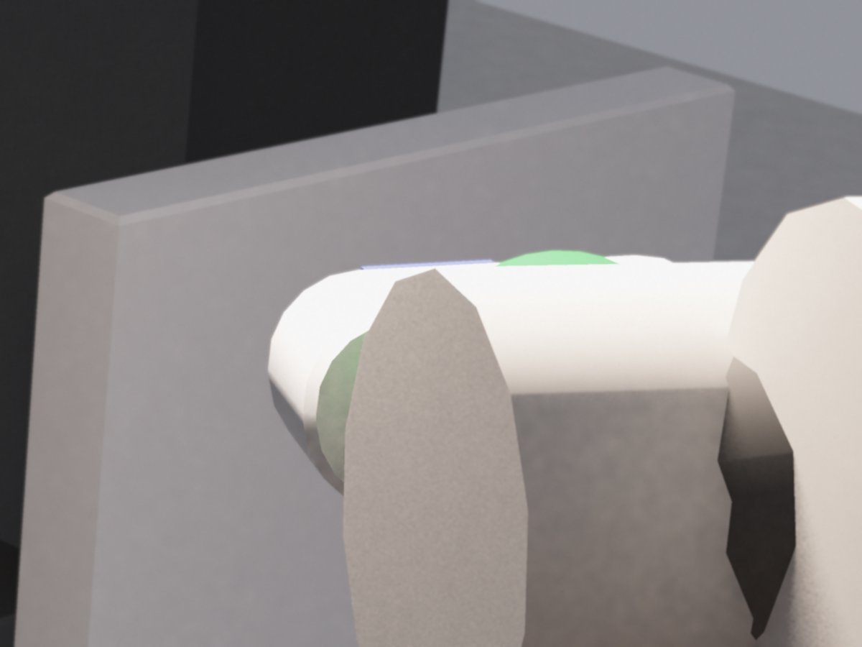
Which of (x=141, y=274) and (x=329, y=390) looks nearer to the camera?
(x=329, y=390)

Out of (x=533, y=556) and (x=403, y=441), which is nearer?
(x=533, y=556)

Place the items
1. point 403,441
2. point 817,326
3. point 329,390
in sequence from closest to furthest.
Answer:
point 817,326 → point 403,441 → point 329,390

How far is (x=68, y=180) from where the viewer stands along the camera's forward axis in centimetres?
231.0

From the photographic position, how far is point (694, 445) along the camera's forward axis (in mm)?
623

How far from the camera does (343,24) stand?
3365 millimetres

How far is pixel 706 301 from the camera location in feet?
2.12

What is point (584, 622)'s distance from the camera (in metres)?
0.61

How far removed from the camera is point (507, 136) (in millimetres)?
2129

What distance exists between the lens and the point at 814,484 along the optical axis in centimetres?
60.7

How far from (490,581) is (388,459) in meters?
0.06

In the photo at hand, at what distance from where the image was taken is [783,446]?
0.62m

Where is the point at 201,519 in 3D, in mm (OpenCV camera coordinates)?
(-135, 115, 2004)

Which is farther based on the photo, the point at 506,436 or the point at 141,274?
the point at 141,274

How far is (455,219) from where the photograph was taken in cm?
210.9

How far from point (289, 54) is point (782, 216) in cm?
191.6

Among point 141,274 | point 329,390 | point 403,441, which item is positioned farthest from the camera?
point 141,274

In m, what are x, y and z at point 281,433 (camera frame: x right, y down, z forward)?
(-0.089, 0.065, 2.038)

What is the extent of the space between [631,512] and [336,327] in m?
0.18

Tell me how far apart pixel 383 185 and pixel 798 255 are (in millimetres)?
1440

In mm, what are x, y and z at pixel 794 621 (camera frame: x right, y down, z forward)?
(65, 54, 615)

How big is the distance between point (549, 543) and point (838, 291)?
0.225ft

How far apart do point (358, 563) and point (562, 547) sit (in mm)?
89
